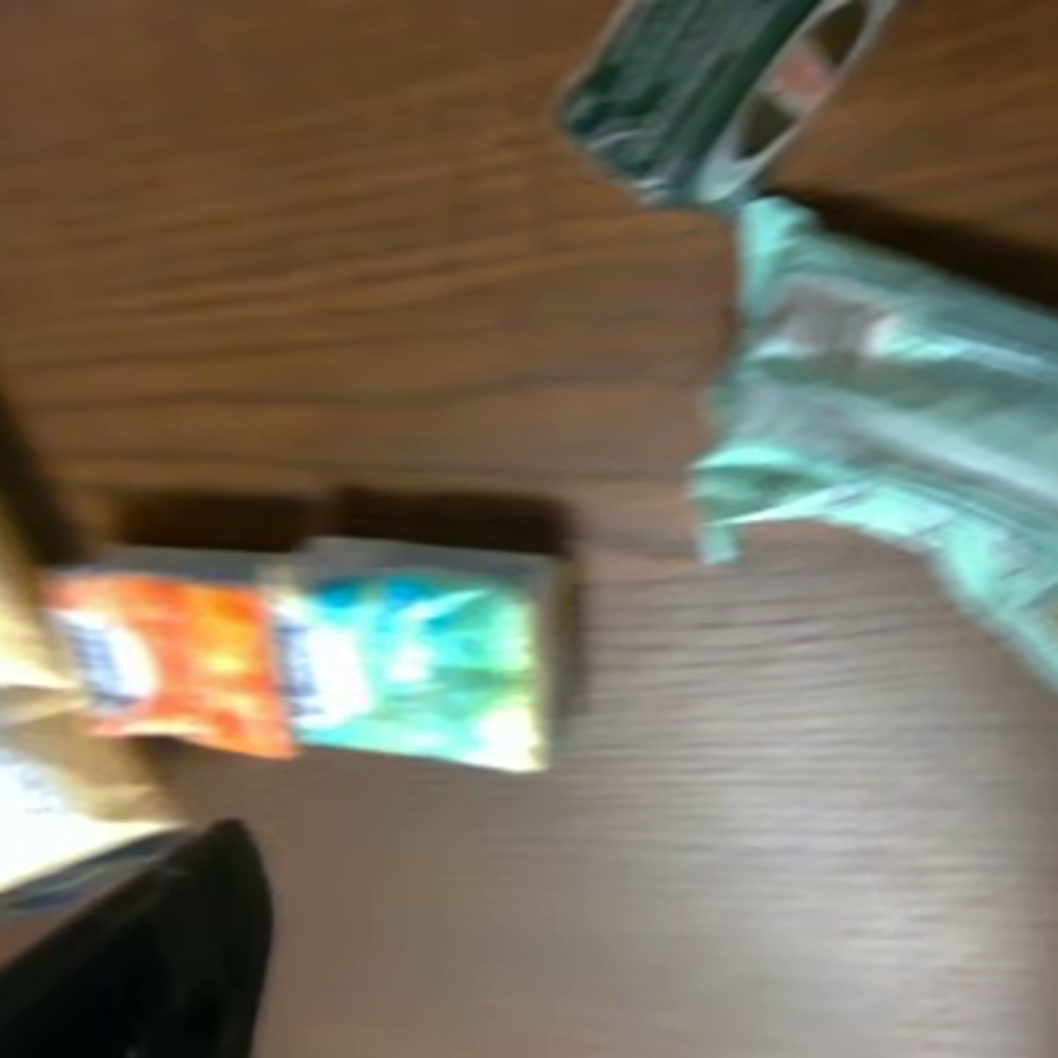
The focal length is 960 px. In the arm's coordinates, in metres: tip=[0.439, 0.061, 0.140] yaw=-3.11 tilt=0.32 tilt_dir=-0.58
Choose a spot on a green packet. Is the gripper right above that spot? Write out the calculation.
Green packet: pixel (944, 421)
Where the gripper would land: (822, 524)
Offset right in the image ≈ 0.026 m
Offset up in the image ≈ 0.030 m
Image right, in the arm's axes = (cos(yaw), sin(yaw)) = (cos(-3.11), sin(-3.11)) = (-1.000, -0.032)
Image up, in the arm's axes = (-sin(yaw), cos(yaw)) = (0.032, -1.000)
Move = offset right * image right + offset up * image up = 0.026 * (-1.000, -0.032) + 0.030 * (0.032, -1.000) = (-0.025, -0.031) m
New position = tip + move = (0.439, 0.061) + (-0.025, -0.031) = (0.414, 0.030) m
Length of the move = sqrt((-0.025)^2 + (-0.031)^2) = 0.040 m
Lined up (within 0.02 m)? 0.040 >= 0.02, so no
